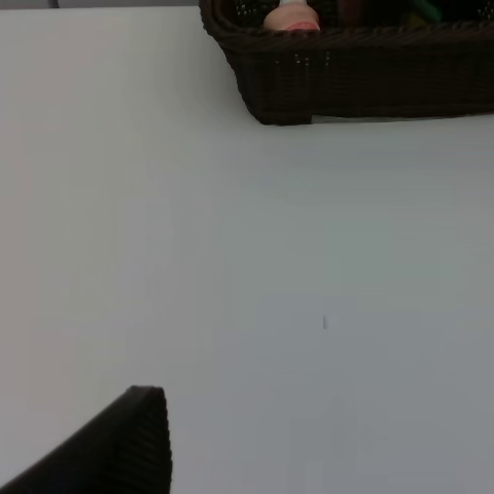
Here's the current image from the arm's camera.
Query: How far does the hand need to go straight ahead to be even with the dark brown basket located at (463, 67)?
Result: ~16.7 inches
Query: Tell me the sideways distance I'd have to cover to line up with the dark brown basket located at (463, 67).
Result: 4.3 inches to the right
